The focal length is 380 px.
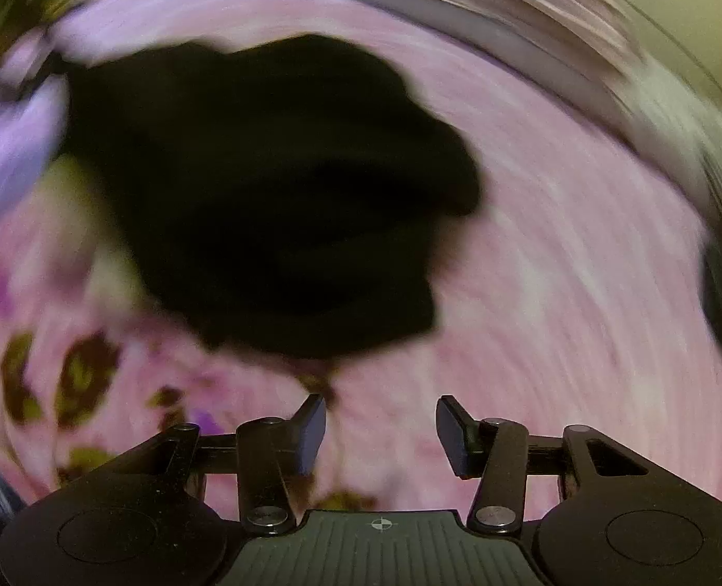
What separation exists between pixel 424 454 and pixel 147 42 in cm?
51.7

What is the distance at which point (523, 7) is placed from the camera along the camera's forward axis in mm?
472

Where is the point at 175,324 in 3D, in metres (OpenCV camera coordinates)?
(-0.100, 0.016, 0.193)

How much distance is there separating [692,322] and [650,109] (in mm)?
419

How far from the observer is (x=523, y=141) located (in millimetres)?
416

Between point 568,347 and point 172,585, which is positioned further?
point 568,347

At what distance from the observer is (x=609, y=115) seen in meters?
0.542

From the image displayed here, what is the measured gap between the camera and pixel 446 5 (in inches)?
20.56

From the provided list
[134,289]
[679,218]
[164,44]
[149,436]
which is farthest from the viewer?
[679,218]

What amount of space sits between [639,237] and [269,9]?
1.940ft

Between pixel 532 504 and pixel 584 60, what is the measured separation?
665 mm

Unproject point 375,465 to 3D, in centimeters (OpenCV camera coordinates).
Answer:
(0.7, 8.7, 18.3)

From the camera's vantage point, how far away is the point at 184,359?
18.6 cm

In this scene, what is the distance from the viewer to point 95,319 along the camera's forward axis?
7.11 inches

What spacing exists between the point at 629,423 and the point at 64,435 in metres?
0.377

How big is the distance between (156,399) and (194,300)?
0.191ft

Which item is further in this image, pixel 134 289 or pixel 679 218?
pixel 679 218

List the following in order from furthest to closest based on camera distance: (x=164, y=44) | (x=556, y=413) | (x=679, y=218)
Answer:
(x=679, y=218) → (x=164, y=44) → (x=556, y=413)

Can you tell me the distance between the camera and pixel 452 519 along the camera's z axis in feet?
0.186

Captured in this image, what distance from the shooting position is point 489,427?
0.312ft

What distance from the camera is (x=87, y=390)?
0.160 meters

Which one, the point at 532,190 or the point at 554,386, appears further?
the point at 532,190

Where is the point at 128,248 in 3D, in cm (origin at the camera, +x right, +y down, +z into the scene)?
(-13.7, -2.8, 20.0)
